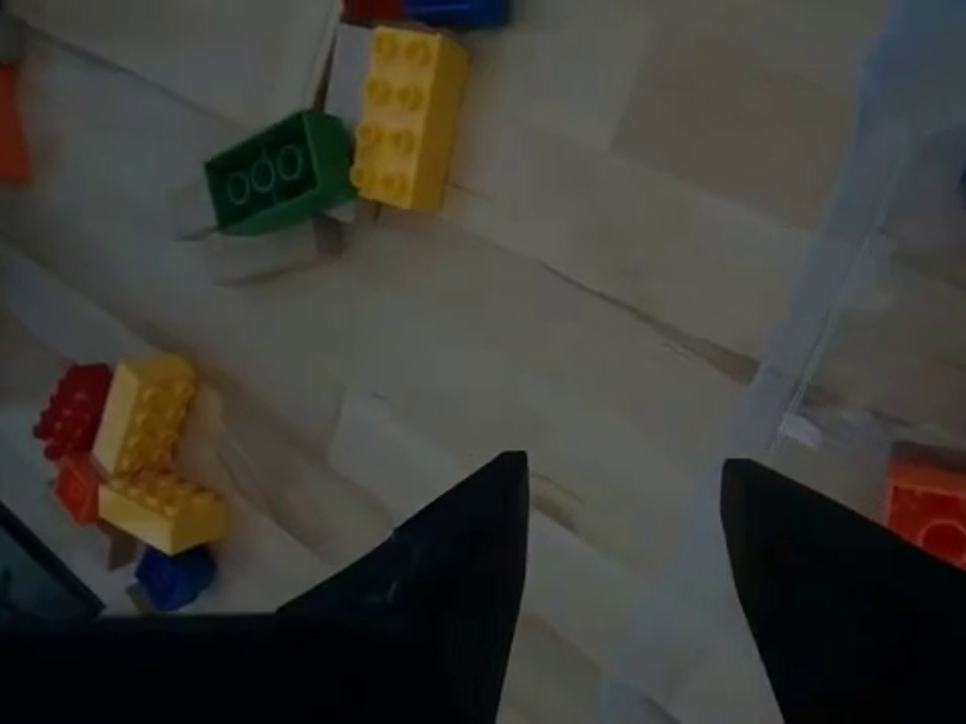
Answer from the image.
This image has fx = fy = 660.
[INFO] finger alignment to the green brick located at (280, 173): Left 4.9 inches and up 1.4 inches
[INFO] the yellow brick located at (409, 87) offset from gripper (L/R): Left 2.8 inches
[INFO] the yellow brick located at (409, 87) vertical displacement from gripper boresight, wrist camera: Up 2.6 inches
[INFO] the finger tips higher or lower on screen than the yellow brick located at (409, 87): Lower
